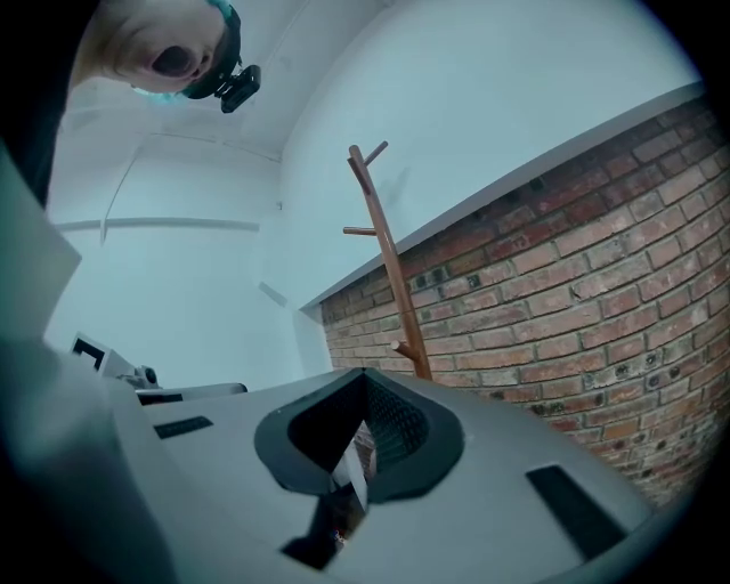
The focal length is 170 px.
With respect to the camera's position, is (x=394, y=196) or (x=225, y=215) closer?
(x=394, y=196)

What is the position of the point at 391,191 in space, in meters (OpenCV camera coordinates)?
(0.079, -0.295, 0.485)

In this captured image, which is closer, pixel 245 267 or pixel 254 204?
pixel 245 267

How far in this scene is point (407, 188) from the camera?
1.451 feet

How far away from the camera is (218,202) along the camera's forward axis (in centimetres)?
101.5

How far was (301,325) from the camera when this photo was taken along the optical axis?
3.525ft

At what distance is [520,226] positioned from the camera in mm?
346

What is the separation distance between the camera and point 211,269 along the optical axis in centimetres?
91.4

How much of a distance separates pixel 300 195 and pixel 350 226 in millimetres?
672

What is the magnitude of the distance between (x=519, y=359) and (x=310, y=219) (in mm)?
1084

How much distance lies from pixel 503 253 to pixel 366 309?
59.4 cm

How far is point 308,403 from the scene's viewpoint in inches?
2.28

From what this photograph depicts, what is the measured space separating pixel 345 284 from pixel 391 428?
742 millimetres

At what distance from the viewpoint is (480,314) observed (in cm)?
43.9

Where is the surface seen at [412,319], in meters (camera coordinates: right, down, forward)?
(0.090, 0.063, 0.326)

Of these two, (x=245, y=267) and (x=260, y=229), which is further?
(x=260, y=229)

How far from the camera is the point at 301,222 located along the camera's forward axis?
1.014 meters

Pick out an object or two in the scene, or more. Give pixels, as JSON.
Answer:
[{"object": "pale strip", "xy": [355, 456]}]
